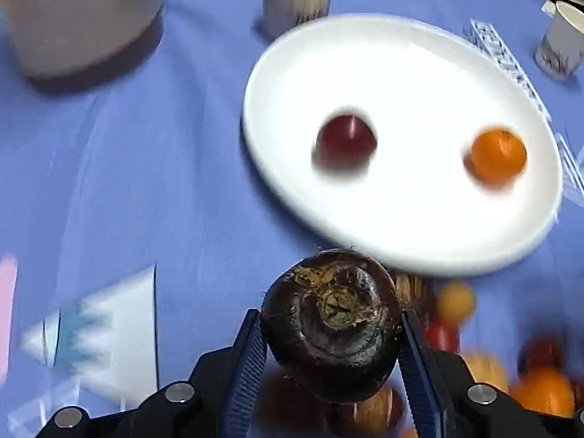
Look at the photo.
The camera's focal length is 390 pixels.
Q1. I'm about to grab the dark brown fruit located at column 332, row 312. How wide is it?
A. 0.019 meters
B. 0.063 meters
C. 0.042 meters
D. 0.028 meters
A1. C

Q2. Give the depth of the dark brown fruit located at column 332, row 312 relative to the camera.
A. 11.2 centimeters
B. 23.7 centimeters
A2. A

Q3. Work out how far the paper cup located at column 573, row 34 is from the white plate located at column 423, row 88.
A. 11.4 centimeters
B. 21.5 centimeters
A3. B

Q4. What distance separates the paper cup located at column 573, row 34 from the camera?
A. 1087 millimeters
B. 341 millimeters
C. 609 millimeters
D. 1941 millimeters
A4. B

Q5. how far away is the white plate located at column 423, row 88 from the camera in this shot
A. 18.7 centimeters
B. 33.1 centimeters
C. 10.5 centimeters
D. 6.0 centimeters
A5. B

